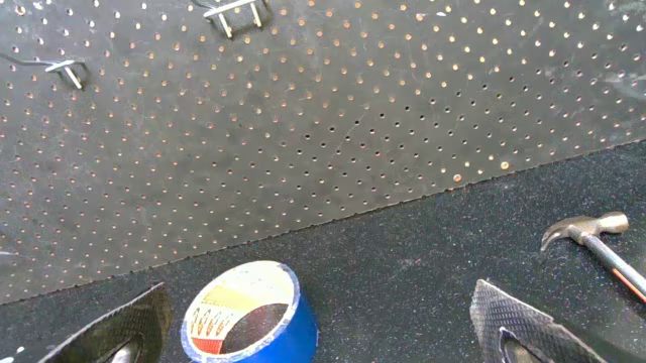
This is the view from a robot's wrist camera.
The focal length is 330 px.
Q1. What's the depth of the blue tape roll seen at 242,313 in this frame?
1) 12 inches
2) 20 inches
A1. 1

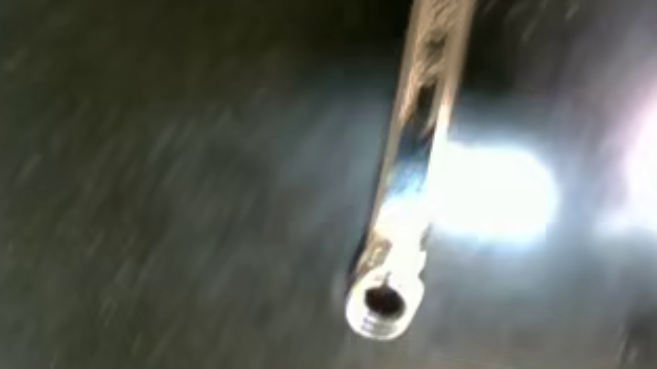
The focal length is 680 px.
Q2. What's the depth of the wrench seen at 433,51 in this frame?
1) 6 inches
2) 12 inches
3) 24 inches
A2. 1

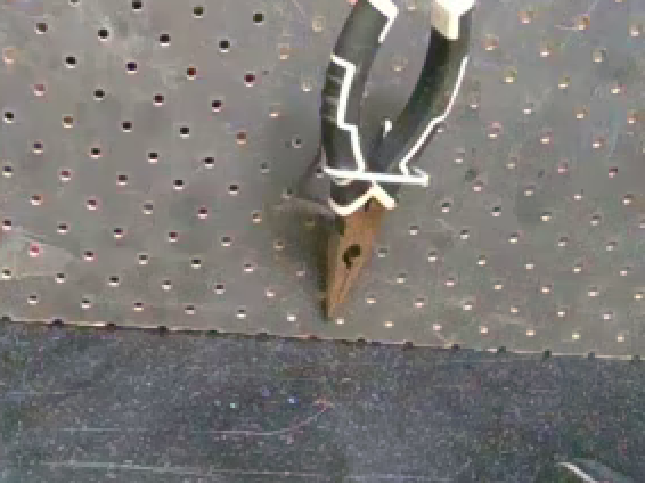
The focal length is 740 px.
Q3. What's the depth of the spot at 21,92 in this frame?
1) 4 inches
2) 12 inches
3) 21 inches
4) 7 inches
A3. 2

